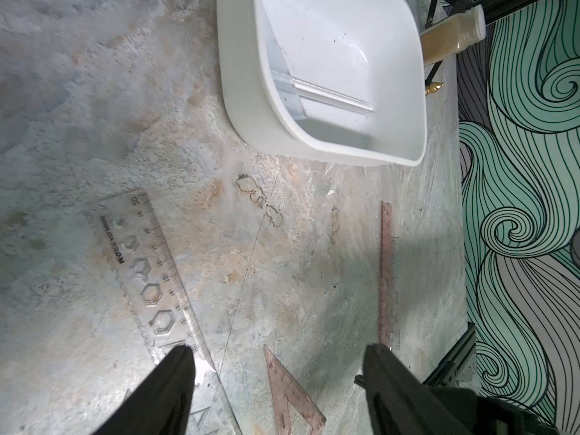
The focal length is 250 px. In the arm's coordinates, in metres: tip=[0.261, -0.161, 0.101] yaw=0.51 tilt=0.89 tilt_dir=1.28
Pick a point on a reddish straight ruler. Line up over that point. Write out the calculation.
Reddish straight ruler: pixel (386, 273)
Spot straight below the gripper: (184, 308)
Gap right in the image ≈ 0.282 m
Gap up in the image ≈ -0.002 m
Image right, in the arm's axes = (cos(yaw), sin(yaw)) = (cos(0.51), sin(0.51)) = (0.873, 0.488)
Image up, in the arm's axes = (-sin(yaw), cos(yaw)) = (-0.488, 0.873)
Move = gap right × image right + gap up × image up = 0.282 × (0.873, 0.488) + (-0.002) × (-0.488, 0.873) = (0.247, 0.136) m
Goal = tip + move = (0.261, -0.161) + (0.247, 0.136) = (0.508, -0.025) m
Length of the move = √(0.247² + 0.136²) = 0.282 m
Lined up to begin with (within 0.02 m)? 0.282 ≥ 0.02, so no
